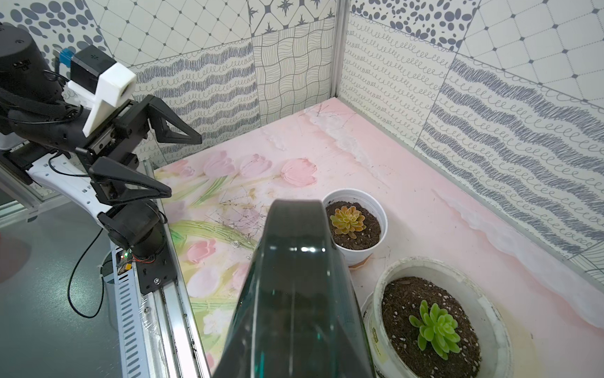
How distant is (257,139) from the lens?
0.785m

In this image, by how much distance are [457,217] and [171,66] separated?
2.671 ft

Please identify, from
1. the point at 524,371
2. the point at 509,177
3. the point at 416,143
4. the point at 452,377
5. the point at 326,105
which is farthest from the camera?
the point at 326,105

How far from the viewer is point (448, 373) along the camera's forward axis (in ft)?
1.070

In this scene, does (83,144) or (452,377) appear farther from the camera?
(452,377)

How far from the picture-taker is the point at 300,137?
793mm

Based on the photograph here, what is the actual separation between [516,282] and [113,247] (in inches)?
34.74

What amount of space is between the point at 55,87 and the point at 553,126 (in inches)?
31.98

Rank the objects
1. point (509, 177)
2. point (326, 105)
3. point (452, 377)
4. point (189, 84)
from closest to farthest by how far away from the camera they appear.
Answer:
1. point (452, 377)
2. point (509, 177)
3. point (189, 84)
4. point (326, 105)

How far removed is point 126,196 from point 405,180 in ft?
2.115

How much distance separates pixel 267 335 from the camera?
0.198 feet

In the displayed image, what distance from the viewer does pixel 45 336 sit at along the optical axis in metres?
0.416

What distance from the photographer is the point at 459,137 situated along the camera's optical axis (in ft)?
2.126

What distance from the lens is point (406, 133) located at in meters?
0.784

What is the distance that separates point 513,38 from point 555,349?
537 mm

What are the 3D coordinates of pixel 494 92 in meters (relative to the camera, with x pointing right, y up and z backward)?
(0.422, 0.199, -0.546)

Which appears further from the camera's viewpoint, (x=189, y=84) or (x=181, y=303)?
(x=189, y=84)

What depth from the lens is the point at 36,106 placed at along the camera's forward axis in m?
0.241

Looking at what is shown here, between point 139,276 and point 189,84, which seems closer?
point 139,276

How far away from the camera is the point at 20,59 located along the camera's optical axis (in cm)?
21.5

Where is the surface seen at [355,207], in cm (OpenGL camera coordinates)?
(11.0, -3.5, -50.4)

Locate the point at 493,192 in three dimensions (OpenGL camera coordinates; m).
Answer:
(0.486, -0.009, -0.638)

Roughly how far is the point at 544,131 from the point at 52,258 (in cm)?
109.1
